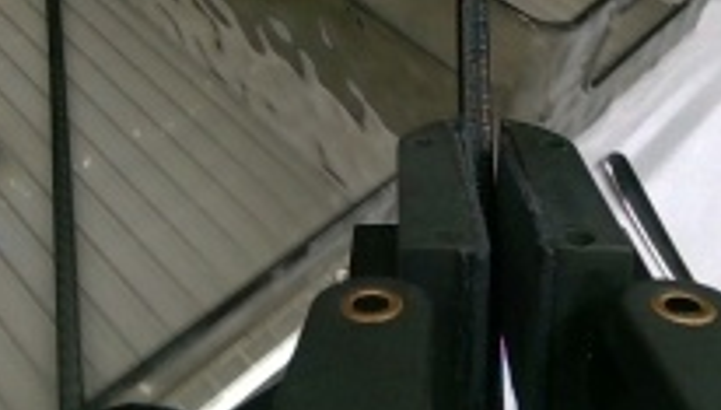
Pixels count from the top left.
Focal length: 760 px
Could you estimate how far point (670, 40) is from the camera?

Around 0.287 meters.

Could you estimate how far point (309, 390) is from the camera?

Around 0.063 meters.

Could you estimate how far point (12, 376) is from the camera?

Around 0.207 meters.

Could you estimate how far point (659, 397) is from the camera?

Around 0.063 meters.

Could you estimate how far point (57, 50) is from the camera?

Around 0.277 meters.

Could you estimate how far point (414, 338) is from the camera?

Around 0.068 meters.

